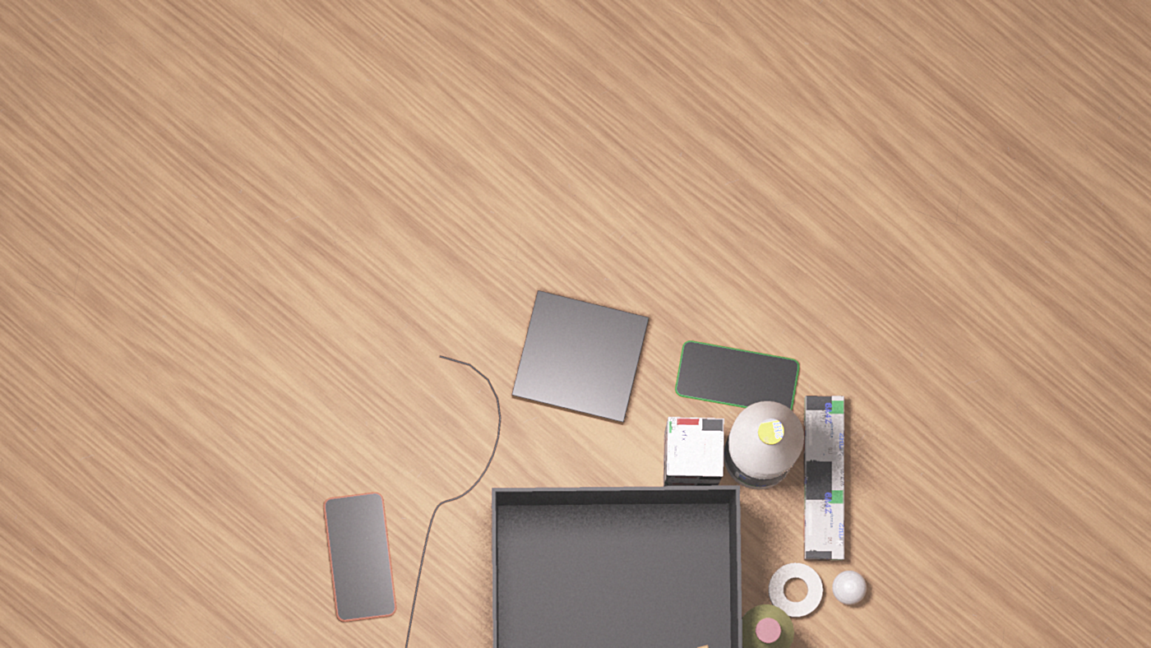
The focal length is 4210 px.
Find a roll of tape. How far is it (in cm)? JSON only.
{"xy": [808, 580], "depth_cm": 528.2}
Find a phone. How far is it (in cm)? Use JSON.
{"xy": [735, 376], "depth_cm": 532.3}
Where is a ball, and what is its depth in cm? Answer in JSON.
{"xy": [849, 587], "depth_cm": 525.7}
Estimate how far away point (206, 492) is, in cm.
531.0
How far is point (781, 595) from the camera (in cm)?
527.9
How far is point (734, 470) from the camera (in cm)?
522.5
